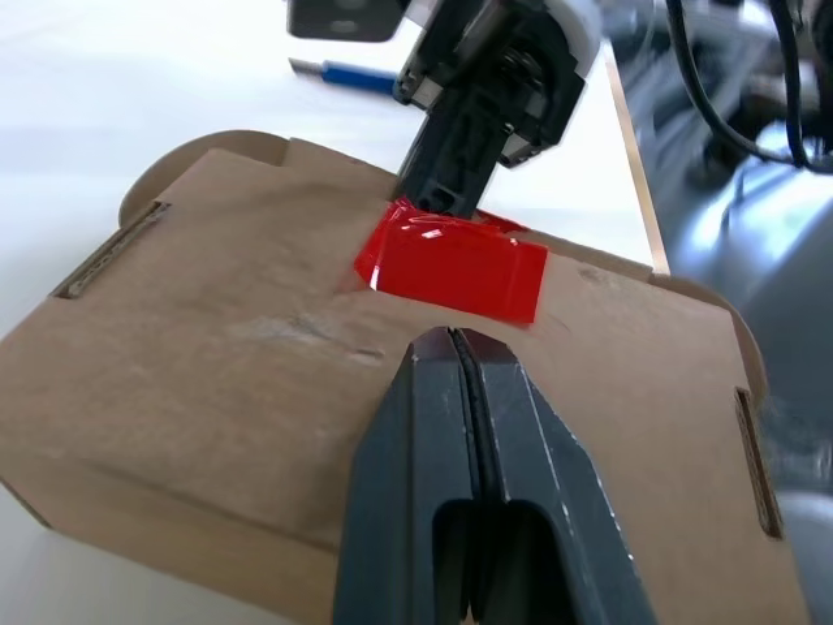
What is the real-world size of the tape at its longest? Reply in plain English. Maybe 4.4 centimeters.
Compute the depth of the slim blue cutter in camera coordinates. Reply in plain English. It's about 35.0 centimeters away.
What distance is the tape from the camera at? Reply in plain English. The camera is 12.6 centimeters from the tape.
